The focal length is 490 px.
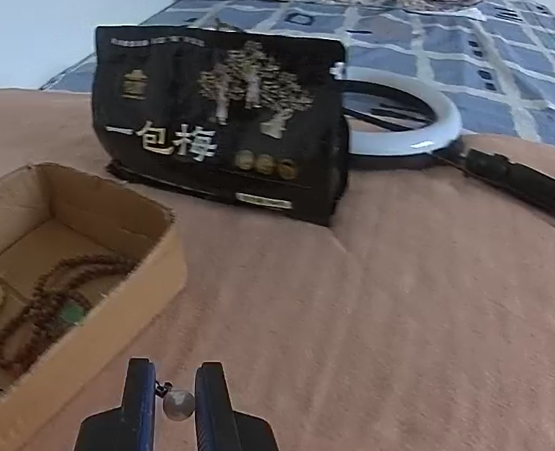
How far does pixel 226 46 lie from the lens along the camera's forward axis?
375mm

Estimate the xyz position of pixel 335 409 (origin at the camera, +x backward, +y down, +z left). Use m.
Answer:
(-0.278, 0.108, -0.038)

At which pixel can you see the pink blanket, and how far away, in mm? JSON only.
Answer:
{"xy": [442, 369], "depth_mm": 299}

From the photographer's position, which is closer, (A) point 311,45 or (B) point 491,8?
(A) point 311,45

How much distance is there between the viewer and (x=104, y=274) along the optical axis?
35.2cm

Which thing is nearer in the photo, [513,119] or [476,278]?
[476,278]

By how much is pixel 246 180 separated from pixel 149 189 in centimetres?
10.4

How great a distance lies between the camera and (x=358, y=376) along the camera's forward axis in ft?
0.973

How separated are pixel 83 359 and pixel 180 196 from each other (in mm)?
209

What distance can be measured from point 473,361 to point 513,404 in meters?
0.042

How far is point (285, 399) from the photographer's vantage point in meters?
0.283

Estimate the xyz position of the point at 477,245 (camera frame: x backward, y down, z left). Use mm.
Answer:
(-395, 15, -172)

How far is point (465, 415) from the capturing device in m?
0.272

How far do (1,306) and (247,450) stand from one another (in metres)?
0.314

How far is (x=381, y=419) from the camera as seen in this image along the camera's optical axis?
0.894 feet

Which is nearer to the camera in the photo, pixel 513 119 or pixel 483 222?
pixel 483 222

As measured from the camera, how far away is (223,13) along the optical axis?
97.7cm

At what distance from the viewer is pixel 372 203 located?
1.437 ft

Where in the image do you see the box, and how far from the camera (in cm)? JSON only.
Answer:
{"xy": [83, 189], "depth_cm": 36.8}
